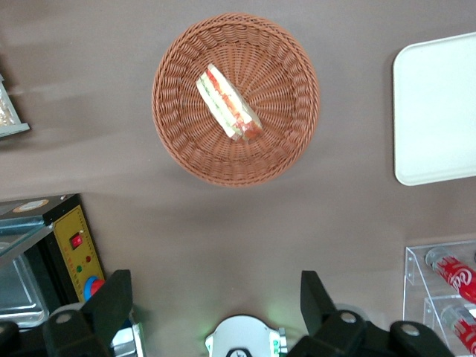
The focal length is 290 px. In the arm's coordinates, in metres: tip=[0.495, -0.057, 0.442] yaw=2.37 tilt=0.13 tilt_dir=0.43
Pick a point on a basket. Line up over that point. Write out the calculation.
Basket: pixel (186, 152)
Spot straight below the gripper: (242, 147)
Error right in the picture: about -0.108 m
Error up in the picture: about -0.004 m
Picture right, in the arm's axes = (cos(yaw), sin(yaw)) = (cos(2.37), sin(2.37)) = (-0.717, 0.697)
Picture up, in the arm's axes = (-sin(yaw), cos(yaw)) = (-0.697, -0.717)
Move = error right * picture right + error up * picture up = -0.108 * (-0.717, 0.697) + (-0.004) * (-0.697, -0.717) = (0.080, -0.072) m
Goal = tip + move = (0.495, -0.057) + (0.080, -0.072) = (0.575, -0.129) m
Length of the move = sqrt(0.080^2 + (-0.072)^2) = 0.108 m
Lined up to begin with (within 0.02 m)? 0.108 >= 0.02, so no
